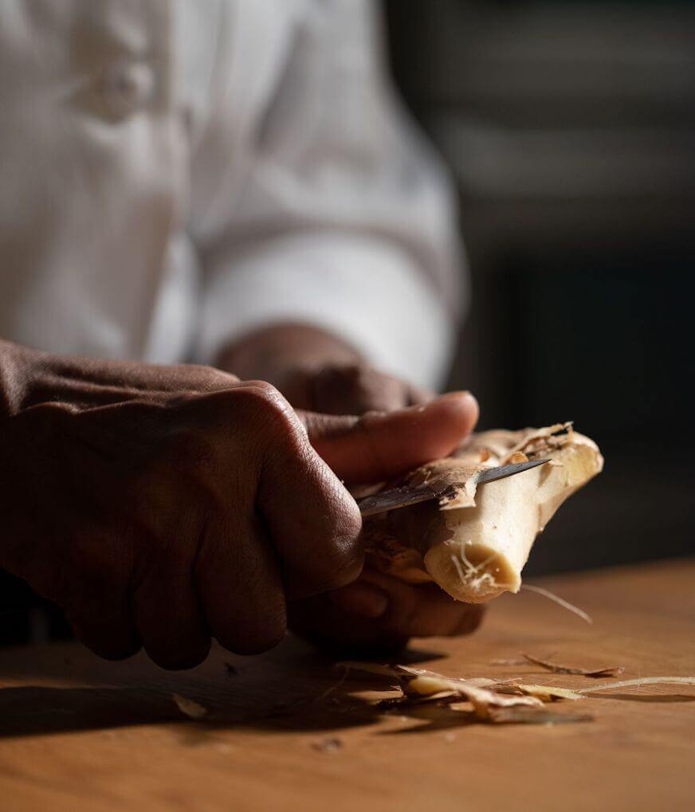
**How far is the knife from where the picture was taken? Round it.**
42 cm

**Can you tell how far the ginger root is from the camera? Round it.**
41 cm

